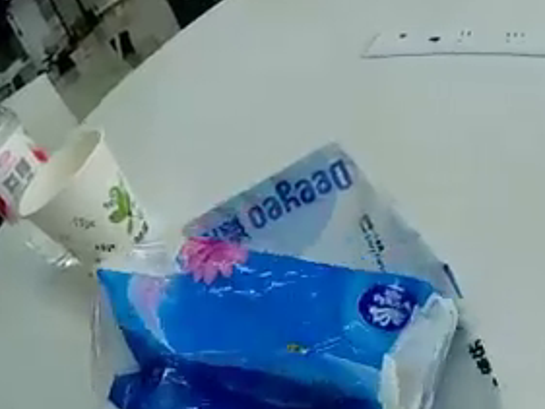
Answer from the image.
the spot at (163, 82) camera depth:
529 mm.
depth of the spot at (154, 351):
136 mm.
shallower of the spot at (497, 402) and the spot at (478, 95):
The spot at (497, 402).
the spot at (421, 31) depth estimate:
345 mm.
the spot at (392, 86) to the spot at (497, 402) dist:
237 mm.
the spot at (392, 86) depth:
291 mm.
